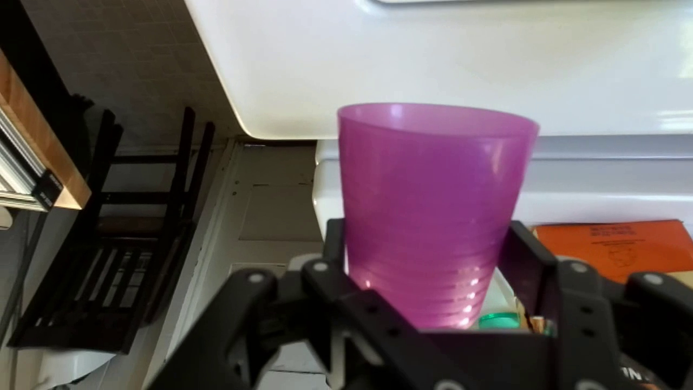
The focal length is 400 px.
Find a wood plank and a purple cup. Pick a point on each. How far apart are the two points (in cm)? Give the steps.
Wood plank: pixel (18, 106), depth: about 39.9 cm
Purple cup: pixel (434, 158), depth: about 11.6 cm
Gap across the image: about 36.7 cm
Depth gap = 39.9 - 11.6 = 28.3 cm
Distance = sqrt(gap across the image^2 + depth gap^2) = sqrt(36.7^2 + 28.3^2) = 46.3 cm
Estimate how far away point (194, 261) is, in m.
1.327
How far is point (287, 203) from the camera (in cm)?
150.0
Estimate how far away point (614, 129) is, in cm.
23.8
